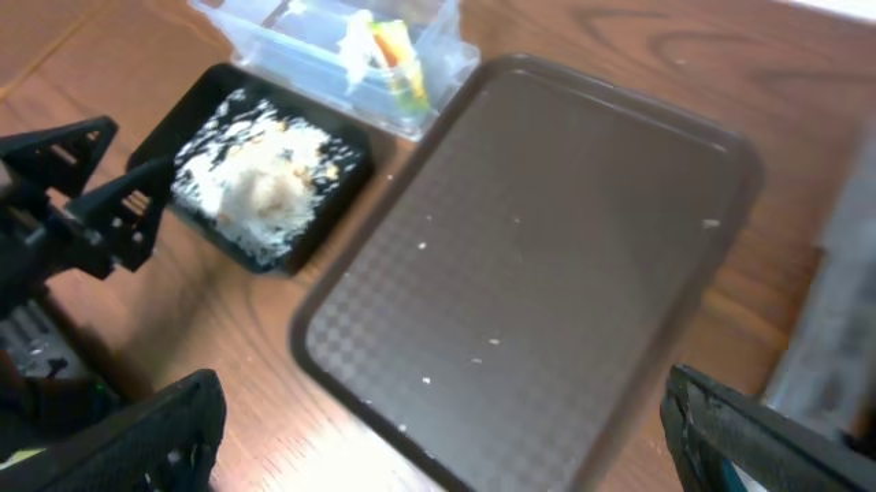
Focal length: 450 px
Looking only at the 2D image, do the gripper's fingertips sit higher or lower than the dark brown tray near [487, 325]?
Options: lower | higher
lower

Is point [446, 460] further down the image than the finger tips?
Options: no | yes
yes

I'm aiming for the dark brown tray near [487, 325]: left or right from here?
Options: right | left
right

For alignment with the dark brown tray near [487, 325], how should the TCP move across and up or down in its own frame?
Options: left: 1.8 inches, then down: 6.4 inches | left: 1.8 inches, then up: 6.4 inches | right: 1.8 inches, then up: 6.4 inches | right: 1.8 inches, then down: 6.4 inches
right: 1.8 inches, then down: 6.4 inches

